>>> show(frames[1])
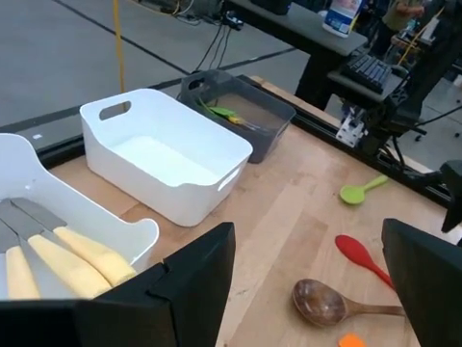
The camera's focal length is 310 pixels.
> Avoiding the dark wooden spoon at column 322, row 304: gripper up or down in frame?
up
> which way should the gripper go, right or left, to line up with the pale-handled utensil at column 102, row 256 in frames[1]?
left
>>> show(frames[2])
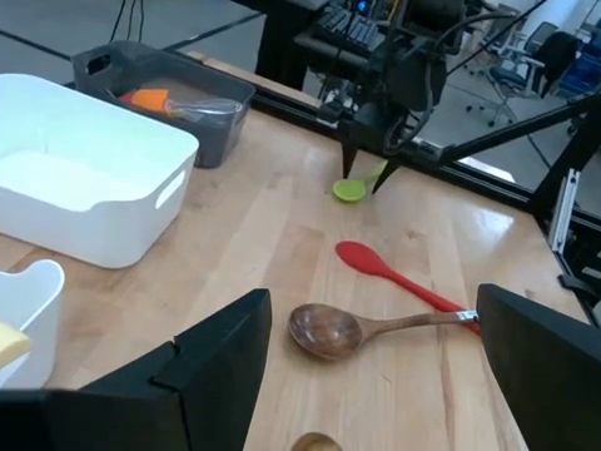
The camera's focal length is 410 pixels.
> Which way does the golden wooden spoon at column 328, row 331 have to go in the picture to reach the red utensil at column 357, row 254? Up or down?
up
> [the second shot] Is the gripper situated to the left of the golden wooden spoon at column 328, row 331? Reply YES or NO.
NO
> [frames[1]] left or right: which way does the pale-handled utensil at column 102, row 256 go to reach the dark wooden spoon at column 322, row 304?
right
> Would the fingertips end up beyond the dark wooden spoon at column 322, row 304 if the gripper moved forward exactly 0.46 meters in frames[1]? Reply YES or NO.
YES
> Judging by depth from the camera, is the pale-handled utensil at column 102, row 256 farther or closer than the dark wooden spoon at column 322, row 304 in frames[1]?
closer
